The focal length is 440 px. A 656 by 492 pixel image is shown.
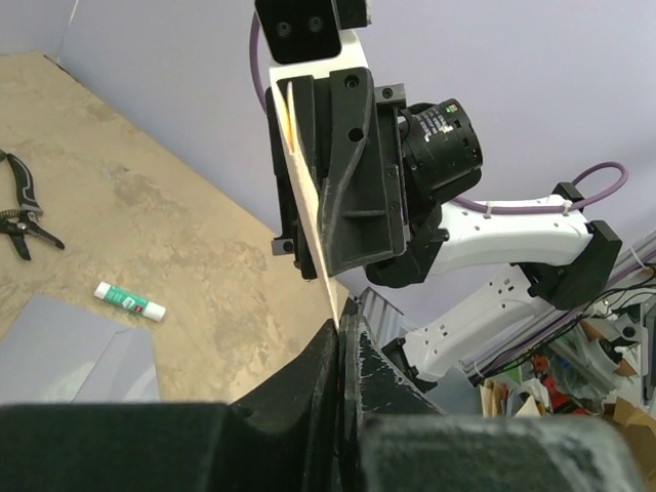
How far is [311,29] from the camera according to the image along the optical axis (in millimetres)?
244

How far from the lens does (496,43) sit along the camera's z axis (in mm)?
661

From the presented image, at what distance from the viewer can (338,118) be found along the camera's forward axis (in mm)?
222

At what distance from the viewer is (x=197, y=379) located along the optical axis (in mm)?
569

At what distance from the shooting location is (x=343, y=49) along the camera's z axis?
9.97 inches

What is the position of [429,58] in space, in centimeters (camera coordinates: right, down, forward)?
(16.5, -30.1, 69.7)

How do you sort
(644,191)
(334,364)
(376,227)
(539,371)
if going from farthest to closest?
(539,371)
(644,191)
(376,227)
(334,364)

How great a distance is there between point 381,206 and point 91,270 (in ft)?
1.588

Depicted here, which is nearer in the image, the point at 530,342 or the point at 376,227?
the point at 376,227

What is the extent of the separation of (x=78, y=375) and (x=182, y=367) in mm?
115

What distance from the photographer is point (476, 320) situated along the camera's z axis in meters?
0.546

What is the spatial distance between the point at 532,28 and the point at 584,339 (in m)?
1.147

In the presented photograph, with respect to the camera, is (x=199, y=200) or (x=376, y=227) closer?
(x=376, y=227)

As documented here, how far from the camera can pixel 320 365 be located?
103 millimetres

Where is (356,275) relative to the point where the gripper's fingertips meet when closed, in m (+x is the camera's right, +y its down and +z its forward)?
(0.054, 0.036, 0.776)

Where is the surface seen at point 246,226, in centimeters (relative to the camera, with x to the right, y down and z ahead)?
(-14.9, -3.7, 83.8)

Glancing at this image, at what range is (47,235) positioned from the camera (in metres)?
0.573

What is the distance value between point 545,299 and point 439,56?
0.424m

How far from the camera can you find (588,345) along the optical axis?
1.378m

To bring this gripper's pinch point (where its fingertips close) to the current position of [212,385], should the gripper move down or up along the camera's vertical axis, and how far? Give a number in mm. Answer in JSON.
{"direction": "down", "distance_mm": 153}

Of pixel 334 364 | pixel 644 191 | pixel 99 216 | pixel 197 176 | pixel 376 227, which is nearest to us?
pixel 334 364

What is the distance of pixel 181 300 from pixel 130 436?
63.4 centimetres

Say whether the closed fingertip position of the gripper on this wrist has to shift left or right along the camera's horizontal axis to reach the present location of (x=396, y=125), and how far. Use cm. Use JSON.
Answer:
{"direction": "right", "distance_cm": 3.3}

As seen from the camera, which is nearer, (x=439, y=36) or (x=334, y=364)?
(x=334, y=364)

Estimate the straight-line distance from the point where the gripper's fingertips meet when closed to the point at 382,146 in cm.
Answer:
13.8

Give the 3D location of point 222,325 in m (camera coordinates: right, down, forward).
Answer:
(-0.149, 0.114, 0.649)

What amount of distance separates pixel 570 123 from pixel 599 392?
1.137m
